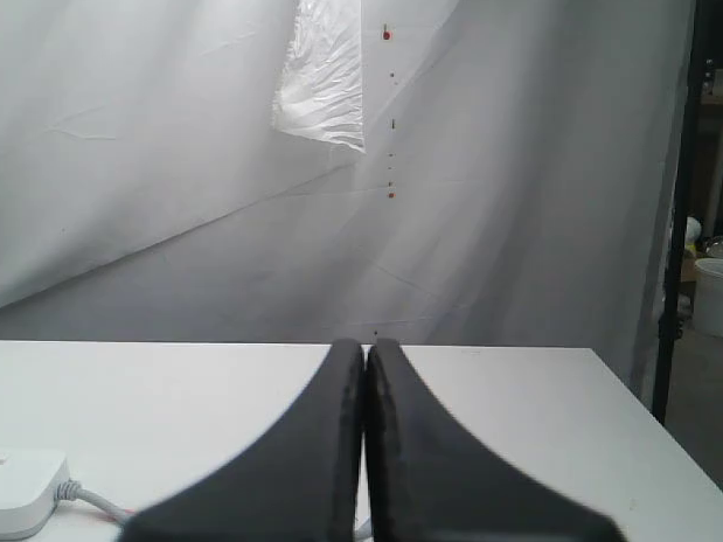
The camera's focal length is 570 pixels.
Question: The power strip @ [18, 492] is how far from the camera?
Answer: Roughly 0.399 meters from the viewpoint.

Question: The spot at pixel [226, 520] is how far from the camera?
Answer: Roughly 0.055 meters from the viewpoint.

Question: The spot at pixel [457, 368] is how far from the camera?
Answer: Roughly 0.650 meters from the viewpoint.

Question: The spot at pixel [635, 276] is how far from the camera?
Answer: Roughly 0.953 meters from the viewpoint.

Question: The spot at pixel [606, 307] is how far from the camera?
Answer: Roughly 0.970 meters from the viewpoint.

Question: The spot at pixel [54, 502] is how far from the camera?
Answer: Roughly 0.417 meters from the viewpoint.

